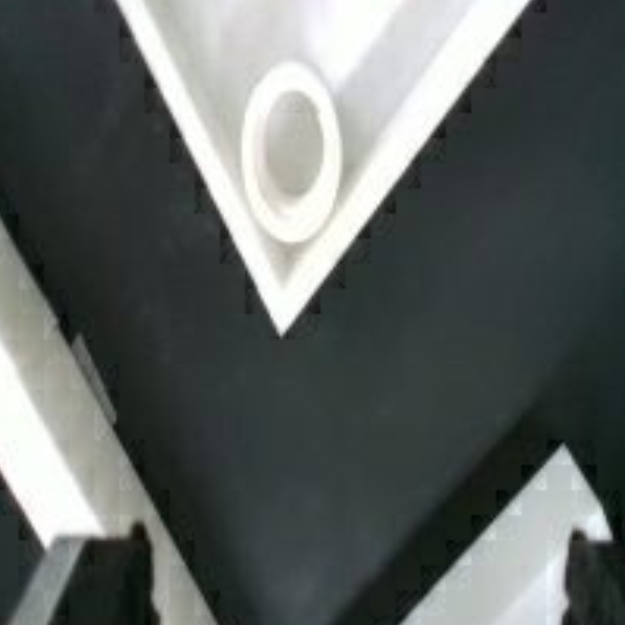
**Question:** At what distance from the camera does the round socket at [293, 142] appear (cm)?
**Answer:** roughly 18.9 cm

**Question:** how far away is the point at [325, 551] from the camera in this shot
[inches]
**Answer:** roughly 8.6 in

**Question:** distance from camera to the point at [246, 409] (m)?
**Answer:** roughly 0.208 m

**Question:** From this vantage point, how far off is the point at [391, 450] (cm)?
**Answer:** roughly 21.2 cm

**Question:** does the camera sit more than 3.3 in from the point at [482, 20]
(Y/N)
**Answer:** Y

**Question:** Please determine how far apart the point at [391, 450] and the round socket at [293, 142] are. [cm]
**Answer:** roughly 8.4 cm

